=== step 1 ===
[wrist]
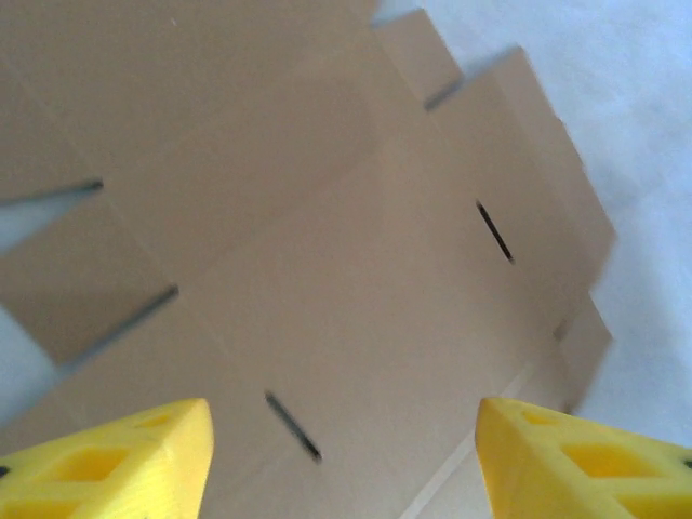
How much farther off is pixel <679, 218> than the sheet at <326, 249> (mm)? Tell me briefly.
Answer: 126 millimetres more distance.
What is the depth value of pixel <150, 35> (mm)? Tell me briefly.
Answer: 178 millimetres.
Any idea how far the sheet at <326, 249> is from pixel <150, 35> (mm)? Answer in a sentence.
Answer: My estimate is 119 millimetres.
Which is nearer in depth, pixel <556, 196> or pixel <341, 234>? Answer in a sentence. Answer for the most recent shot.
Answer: Pixel <341, 234> is nearer the lens.
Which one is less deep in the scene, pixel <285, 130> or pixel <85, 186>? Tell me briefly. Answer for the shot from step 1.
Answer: pixel <85, 186>
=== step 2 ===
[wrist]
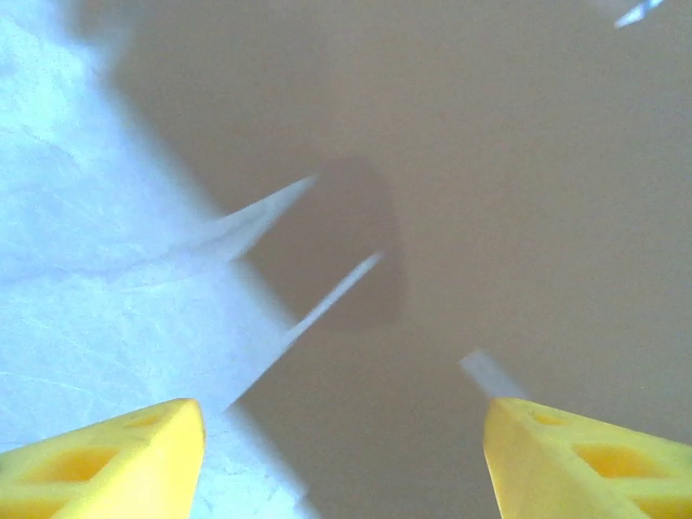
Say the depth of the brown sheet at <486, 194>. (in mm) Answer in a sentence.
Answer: I'd estimate 364 millimetres.
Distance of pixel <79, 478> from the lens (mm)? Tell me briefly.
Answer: Somewhere near 70 millimetres.
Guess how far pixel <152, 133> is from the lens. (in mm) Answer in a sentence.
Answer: That's 256 millimetres.
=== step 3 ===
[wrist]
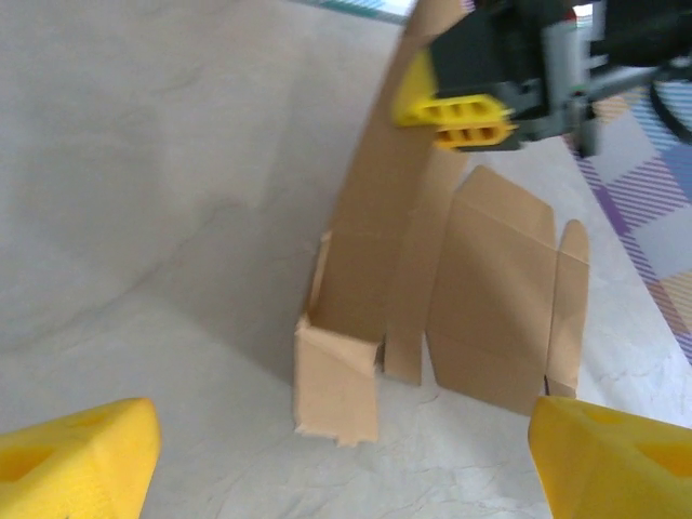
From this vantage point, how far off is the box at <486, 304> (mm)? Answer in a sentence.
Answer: I'd estimate 441 millimetres.
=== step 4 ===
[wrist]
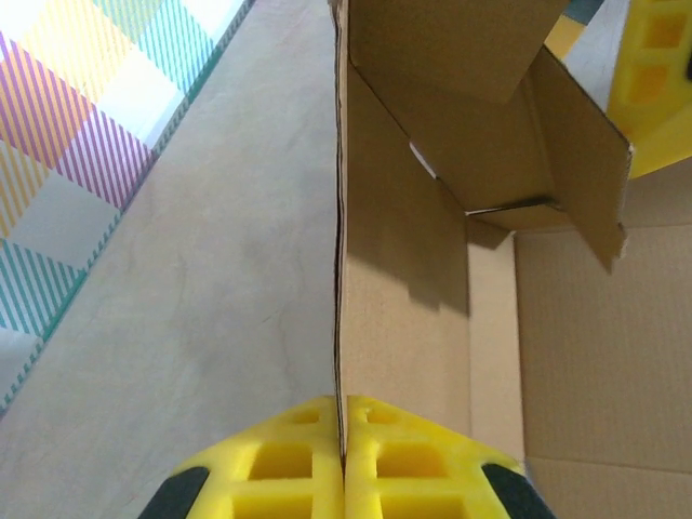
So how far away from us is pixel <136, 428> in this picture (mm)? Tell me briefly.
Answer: Roughly 381 millimetres from the viewpoint.
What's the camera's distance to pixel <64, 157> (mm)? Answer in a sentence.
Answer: It's about 464 millimetres away.
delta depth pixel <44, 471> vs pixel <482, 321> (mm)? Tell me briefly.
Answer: Looks like 149 millimetres.
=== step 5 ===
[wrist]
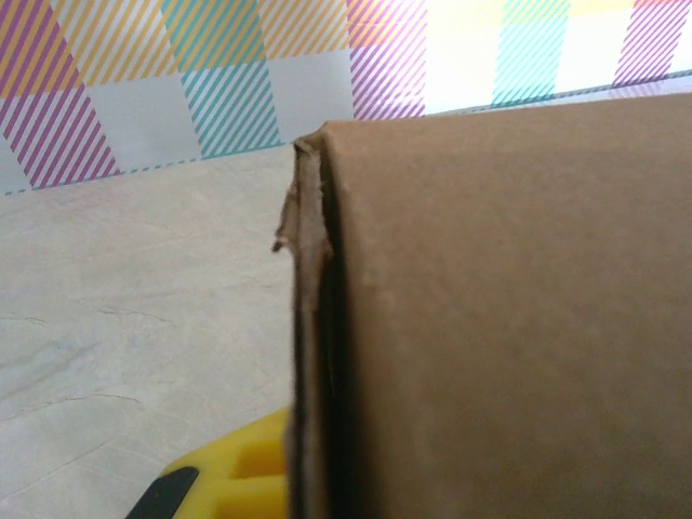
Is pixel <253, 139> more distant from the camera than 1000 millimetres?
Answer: No.
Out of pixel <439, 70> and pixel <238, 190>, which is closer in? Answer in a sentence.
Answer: Pixel <238, 190> is nearer the lens.
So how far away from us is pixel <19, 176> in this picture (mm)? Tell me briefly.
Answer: 429 millimetres from the camera.
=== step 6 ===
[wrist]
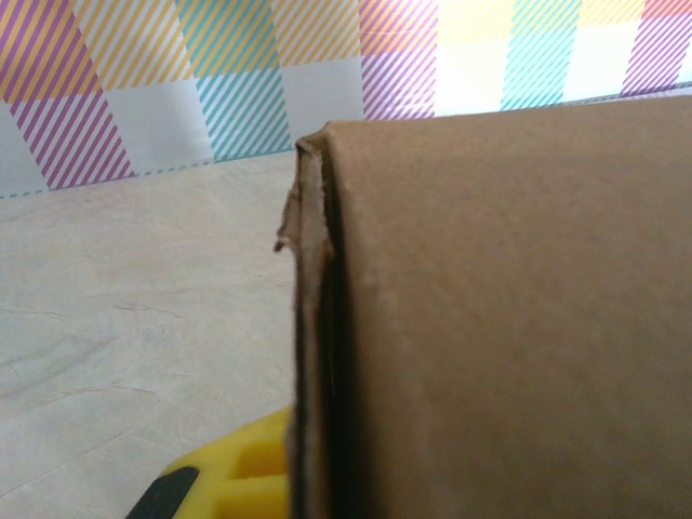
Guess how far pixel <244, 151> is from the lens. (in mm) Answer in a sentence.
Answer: It's about 477 millimetres away.
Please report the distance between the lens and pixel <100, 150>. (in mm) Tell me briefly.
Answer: Depth: 440 millimetres.
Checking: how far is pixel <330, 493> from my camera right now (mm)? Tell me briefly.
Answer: Approximately 58 millimetres.
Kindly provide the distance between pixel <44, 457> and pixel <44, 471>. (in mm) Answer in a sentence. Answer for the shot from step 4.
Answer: It comes to 13 millimetres.
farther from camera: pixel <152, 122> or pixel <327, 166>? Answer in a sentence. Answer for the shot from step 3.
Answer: It would be pixel <327, 166>.
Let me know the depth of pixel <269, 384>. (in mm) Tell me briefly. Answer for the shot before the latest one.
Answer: Around 212 millimetres.
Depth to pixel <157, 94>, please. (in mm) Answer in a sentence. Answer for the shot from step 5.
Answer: It's roughly 420 millimetres from the lens.
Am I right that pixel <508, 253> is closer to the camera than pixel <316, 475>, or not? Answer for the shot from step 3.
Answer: No.
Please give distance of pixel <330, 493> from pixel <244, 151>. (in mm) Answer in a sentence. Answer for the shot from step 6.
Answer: I'd say 459 millimetres.
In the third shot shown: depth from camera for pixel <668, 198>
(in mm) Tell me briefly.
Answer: About 644 millimetres from the camera.
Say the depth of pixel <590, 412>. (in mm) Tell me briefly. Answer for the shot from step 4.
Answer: About 249 millimetres from the camera.
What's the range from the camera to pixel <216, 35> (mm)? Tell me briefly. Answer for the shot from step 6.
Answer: 408 millimetres, roughly.
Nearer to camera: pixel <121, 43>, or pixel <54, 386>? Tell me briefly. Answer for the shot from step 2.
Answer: Pixel <54, 386>, I think.
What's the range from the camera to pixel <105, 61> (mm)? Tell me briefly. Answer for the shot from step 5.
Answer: Depth: 393 millimetres.
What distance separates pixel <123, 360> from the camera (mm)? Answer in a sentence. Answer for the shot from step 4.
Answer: That's 418 millimetres.
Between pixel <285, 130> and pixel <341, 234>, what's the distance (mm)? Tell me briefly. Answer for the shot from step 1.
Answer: About 55 millimetres, straight-line.
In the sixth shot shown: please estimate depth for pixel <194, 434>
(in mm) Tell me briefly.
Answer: About 195 millimetres from the camera.
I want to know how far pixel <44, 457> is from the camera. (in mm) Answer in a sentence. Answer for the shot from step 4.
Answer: I'd say 409 millimetres.
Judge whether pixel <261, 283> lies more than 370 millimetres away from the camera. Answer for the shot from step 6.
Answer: No.
